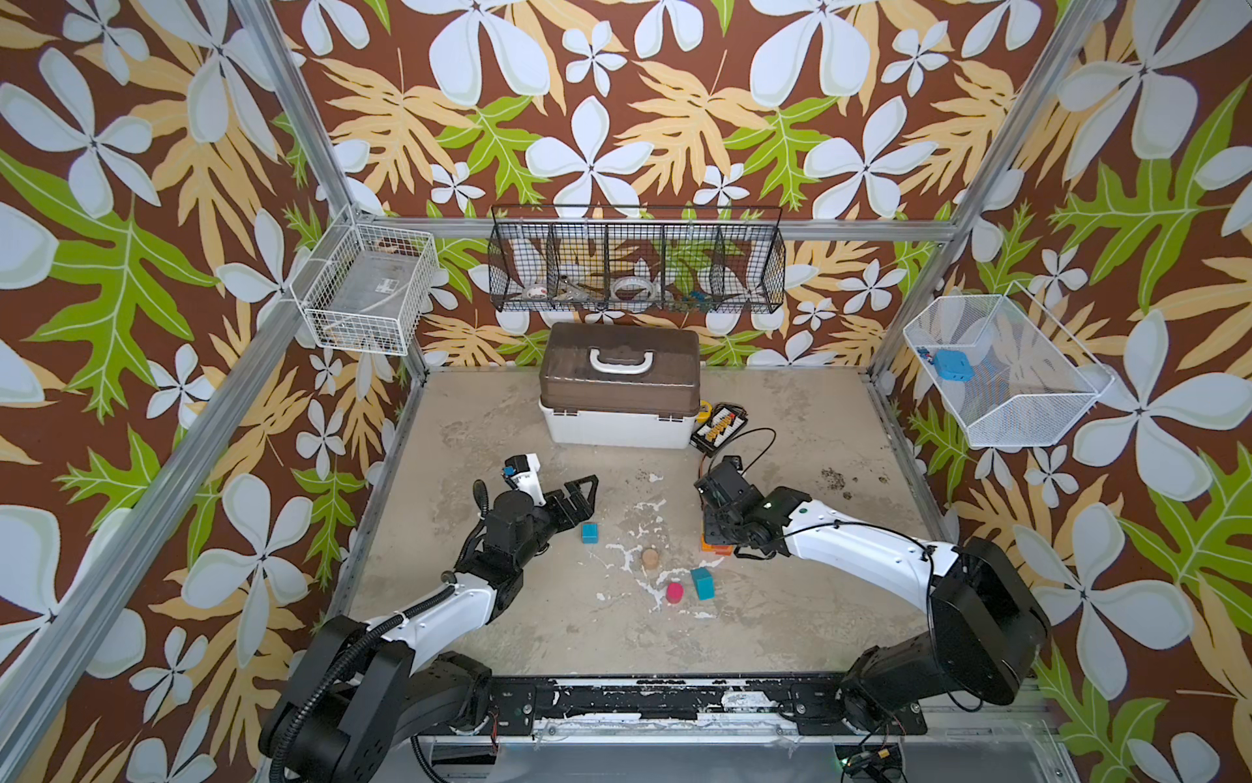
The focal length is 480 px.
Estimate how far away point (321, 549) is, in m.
0.87
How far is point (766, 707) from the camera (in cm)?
76.9
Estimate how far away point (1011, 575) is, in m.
0.46
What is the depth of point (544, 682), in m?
0.78
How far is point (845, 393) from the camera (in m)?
1.22
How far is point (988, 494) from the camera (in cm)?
88.6
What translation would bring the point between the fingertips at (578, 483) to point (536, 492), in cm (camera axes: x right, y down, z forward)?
-6.0, 0.2, -8.8
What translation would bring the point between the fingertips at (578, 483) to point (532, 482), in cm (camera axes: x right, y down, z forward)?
-6.8, -1.4, -8.3
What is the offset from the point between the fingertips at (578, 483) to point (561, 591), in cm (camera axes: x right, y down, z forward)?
-3.4, 19.9, 1.4
